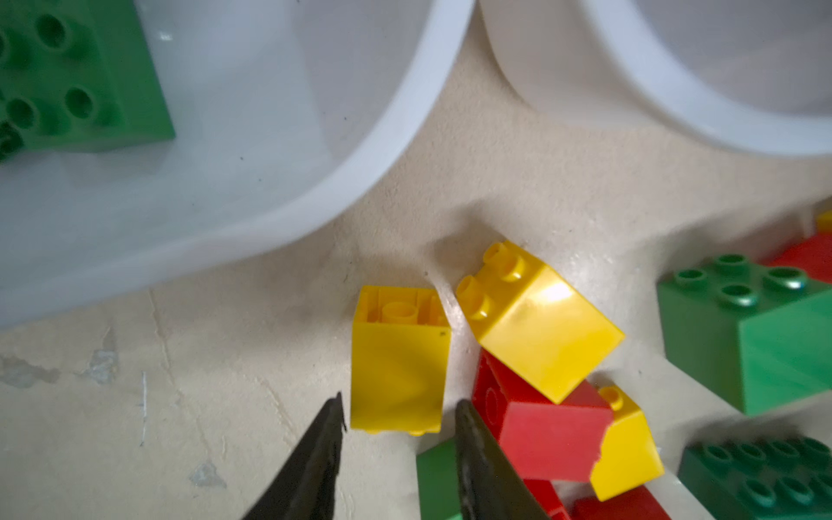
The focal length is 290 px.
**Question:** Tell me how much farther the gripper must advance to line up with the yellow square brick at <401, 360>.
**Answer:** 1.0 cm.

